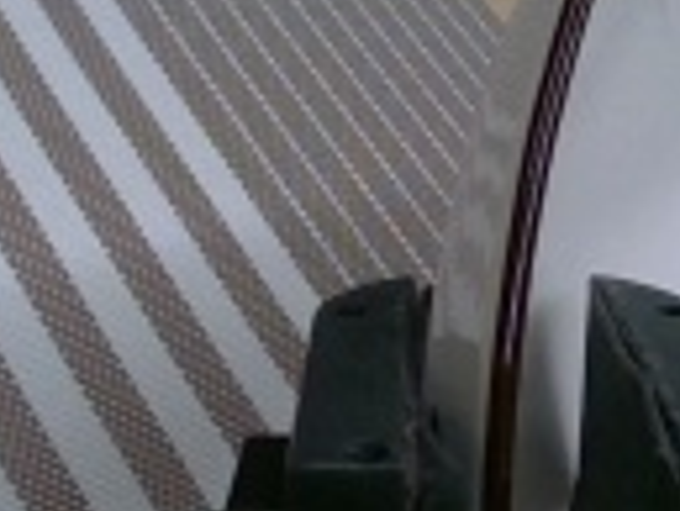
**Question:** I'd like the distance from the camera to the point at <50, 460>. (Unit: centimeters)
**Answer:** The point at <50, 460> sits about 22.1cm away.

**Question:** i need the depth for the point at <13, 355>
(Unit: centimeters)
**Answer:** 23.2cm or so.

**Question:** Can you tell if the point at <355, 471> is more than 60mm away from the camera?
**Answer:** yes

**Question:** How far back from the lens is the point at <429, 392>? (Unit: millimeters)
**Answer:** Its depth is about 91mm.

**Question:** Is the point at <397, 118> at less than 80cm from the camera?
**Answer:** yes

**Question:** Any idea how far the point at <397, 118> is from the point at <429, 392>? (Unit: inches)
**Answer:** I'd say 10.2in.

